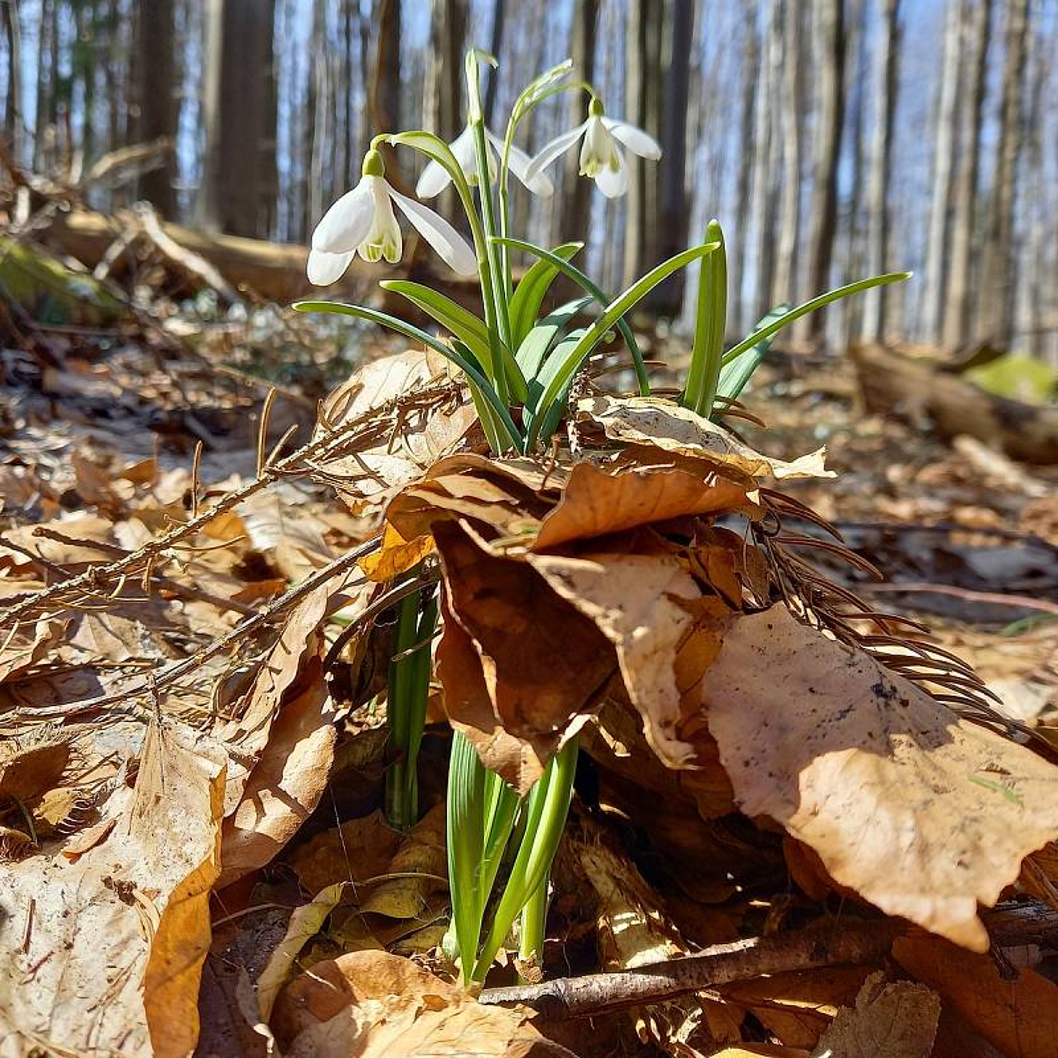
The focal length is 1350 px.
What's the physical length of the clump of green leaves at (516, 421), in inches? -> I'd put the clump of green leaves at (516, 421) at 5.9 inches.
Estimate the green flower stem at (533, 849)'s real width, not how big it looks in the image. Give it in inches. -> About 0.2 inches.
How wide does the hand have to open to take the snowdrop flower at (378, 229), in inches? -> Something like 0.9 inches.
Can you estimate how wide the clump of green leaves at (516, 421) actually is, in inches? -> I'd put it at 3.9 inches.
The white petal at (438, 234) length, in inches? -> Somewhere around 0.7 inches.
Estimate the distance between the camera and the green flower stem at (533, 849). Give it in inches. -> It's about 8.4 inches away.
Depth estimate for the snowdrop flower at (378, 229), please. Give it in inches. -> It's roughly 8.8 inches from the lens.
